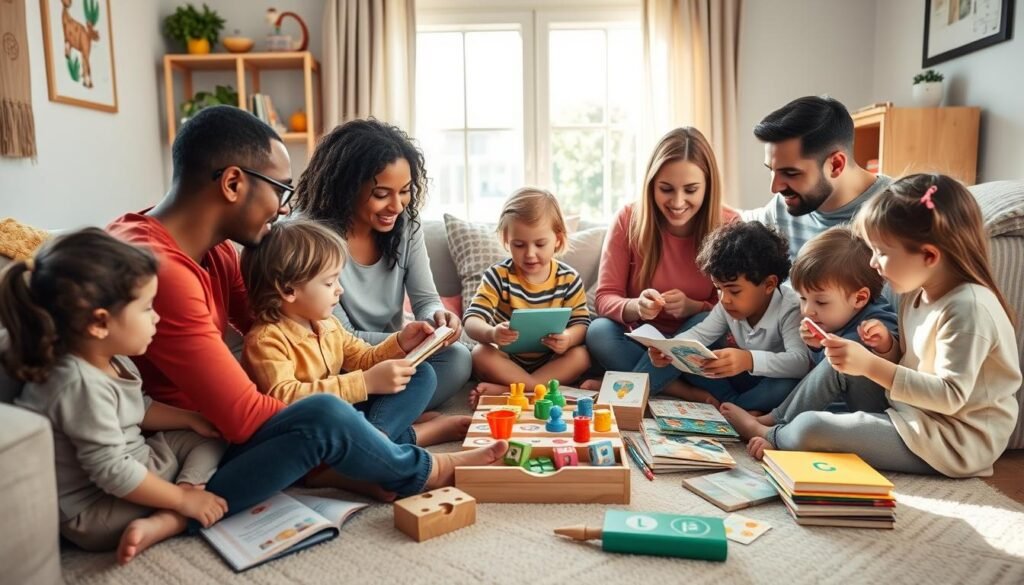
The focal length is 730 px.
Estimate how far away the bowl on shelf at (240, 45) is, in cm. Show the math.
Opposite edges: (221, 43), (254, 43)
Real span ≈ 18.0 cm
Apparent span = 254 - 221 = 33 px
Distance from the camera = focal length × real span / apparent span = 730 × 18.0 / 33 = 398.2 cm
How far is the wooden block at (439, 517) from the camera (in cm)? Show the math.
Opposite edges: (394, 525), (476, 501)
Real span ≈ 16.1 cm
Apparent span = √((476 - 394)² + (525 - 501)²) = 85 px
Distance from the camera = focal length × real span / apparent span = 730 × 16.1 / 85 = 138.3 cm
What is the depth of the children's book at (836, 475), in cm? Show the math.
Opposite edges: (766, 468), (881, 474)
Real span ≈ 22.8 cm
Apparent span = √((881 - 766)² + (474 - 468)²) = 115 px
Distance from the camera = focal length × real span / apparent span = 730 × 22.8 / 115 = 144.7 cm
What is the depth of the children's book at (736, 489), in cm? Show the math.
Opposite edges: (682, 483), (778, 496)
Real span ≈ 20.3 cm
Apparent span = √((778 - 682)² + (496 - 483)²) = 97 px
Distance from the camera = focal length × real span / apparent span = 730 × 20.3 / 97 = 152.8 cm
